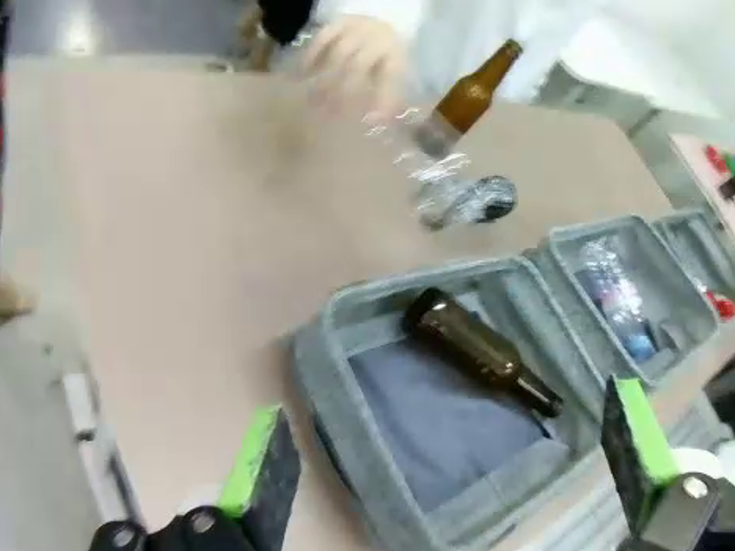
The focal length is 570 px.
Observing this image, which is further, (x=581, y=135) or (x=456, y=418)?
(x=581, y=135)

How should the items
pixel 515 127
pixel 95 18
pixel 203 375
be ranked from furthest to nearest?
1. pixel 95 18
2. pixel 515 127
3. pixel 203 375

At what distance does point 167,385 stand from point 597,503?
0.659 meters

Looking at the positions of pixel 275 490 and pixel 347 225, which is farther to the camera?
pixel 347 225

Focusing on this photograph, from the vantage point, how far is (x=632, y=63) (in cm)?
187.2

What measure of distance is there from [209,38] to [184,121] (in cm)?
165.4

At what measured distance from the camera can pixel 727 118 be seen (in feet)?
9.957

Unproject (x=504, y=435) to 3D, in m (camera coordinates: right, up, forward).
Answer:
(0.138, -0.164, 0.553)

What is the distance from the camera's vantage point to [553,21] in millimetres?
844

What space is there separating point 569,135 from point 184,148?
0.762m

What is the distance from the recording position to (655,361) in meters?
0.737

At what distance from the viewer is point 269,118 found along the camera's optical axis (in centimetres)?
62.7

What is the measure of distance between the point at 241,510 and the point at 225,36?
2221mm

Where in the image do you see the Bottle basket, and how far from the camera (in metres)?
[388,501], 0.393 metres

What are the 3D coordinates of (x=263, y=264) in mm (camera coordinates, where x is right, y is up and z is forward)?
(-96, 10, 519)

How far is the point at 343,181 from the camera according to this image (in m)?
0.633

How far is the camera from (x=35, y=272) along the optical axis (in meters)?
1.237

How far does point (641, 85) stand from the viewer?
1745mm
